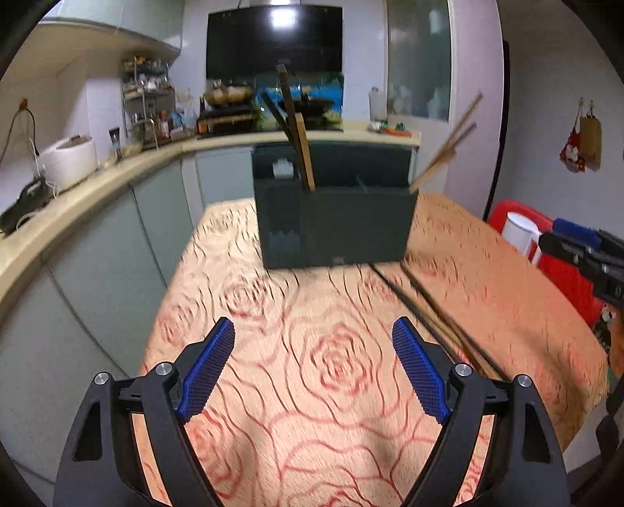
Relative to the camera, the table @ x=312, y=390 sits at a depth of 19.0 cm.
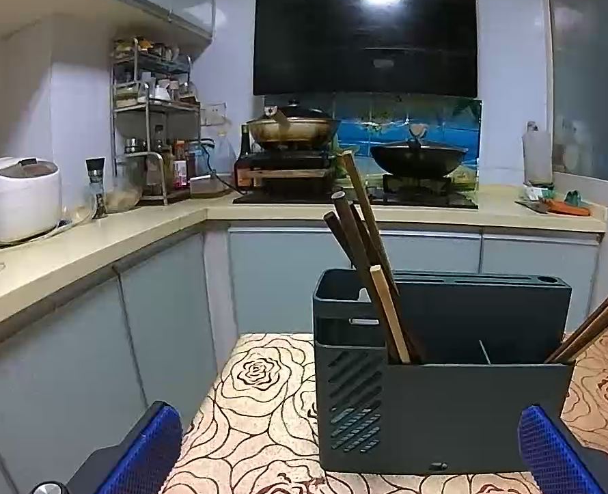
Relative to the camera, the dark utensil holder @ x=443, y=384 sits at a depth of 29.2 cm.
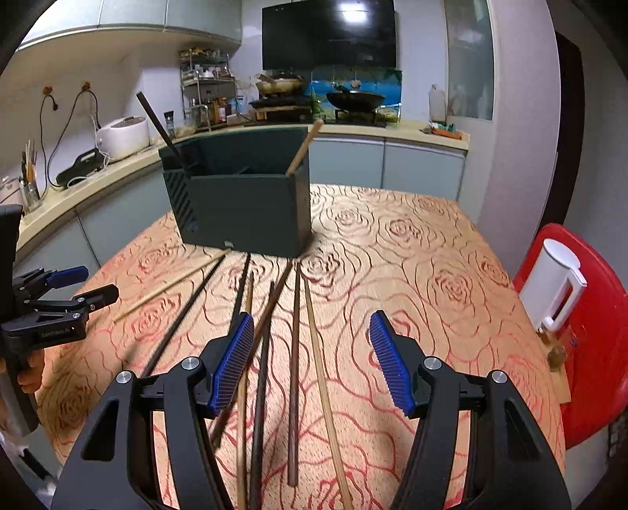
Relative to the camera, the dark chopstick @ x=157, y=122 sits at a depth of 21.9 cm.
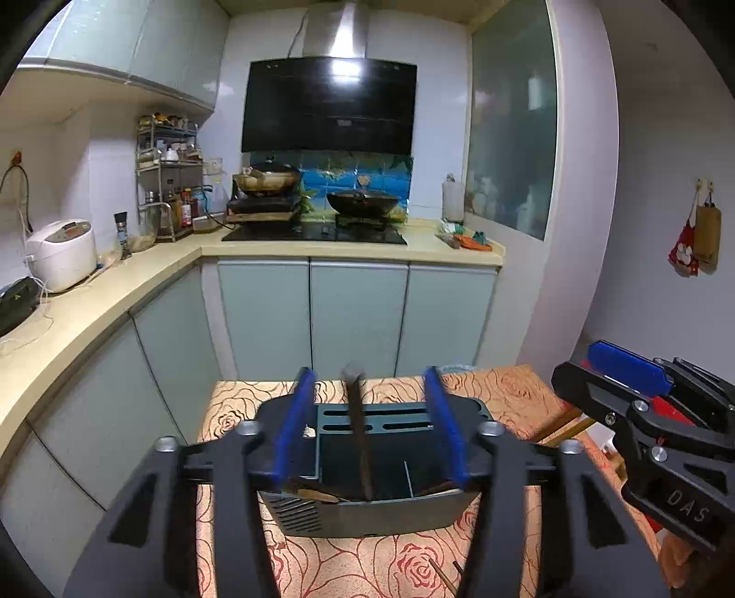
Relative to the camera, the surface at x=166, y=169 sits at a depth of 95.6 cm.
